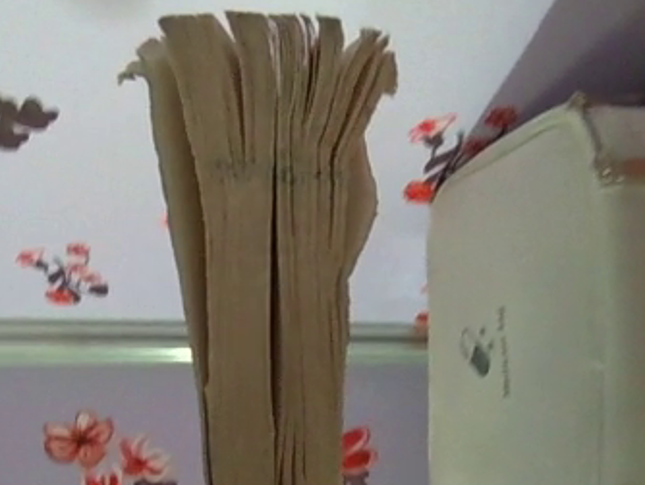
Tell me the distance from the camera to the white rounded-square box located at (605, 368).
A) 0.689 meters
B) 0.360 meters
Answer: B
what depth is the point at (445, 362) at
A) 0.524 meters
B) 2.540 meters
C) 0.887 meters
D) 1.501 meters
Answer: A
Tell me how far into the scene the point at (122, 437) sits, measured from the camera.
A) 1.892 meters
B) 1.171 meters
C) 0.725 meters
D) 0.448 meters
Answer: C
